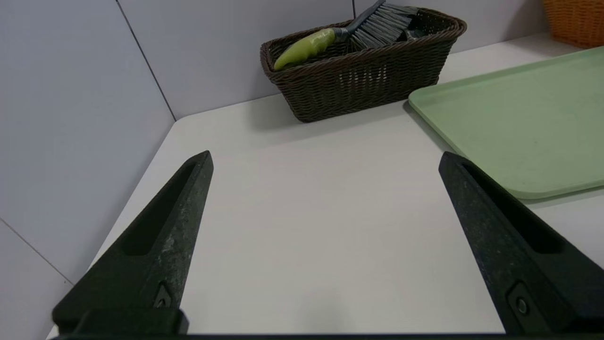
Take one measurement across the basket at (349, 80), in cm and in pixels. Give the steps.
True size ≈ 25.6 cm
Edge pixels: (275, 84), (455, 41)
Size in pixels = √((455 − 275)² + (84 − 41)²) = 185 px
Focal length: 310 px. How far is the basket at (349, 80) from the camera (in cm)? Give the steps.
Depth = focal length × true size / size in pixels = 310 × 25.6 / 185 = 42.9 cm
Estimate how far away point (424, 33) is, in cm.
49.2
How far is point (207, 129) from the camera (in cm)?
56.5
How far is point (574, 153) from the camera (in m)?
0.308
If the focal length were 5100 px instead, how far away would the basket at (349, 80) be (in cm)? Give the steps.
Depth = focal length × true size / size in pixels = 5100 × 25.6 / 185 = 705.7 cm
